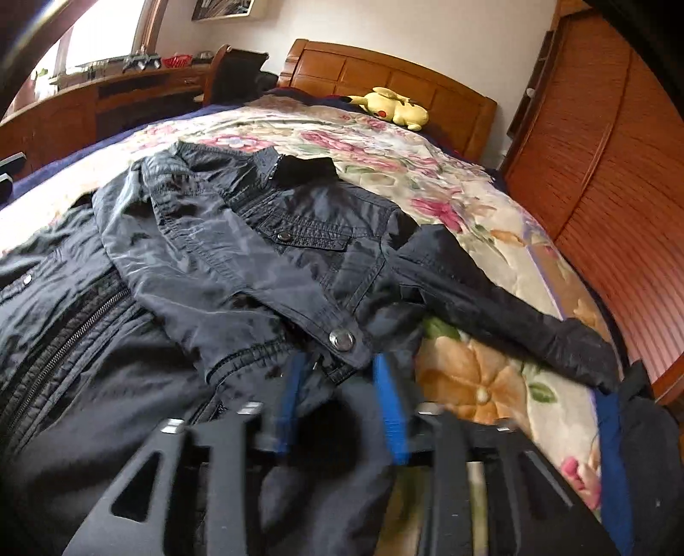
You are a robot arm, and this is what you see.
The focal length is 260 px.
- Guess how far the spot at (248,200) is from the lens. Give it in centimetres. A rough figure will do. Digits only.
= 33
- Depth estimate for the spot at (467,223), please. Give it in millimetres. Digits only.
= 527
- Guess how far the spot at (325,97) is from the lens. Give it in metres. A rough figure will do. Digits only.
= 1.26
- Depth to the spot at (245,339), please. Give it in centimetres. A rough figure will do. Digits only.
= 15
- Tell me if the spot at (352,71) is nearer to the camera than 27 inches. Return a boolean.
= False
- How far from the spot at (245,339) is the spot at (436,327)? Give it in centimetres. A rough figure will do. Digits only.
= 17
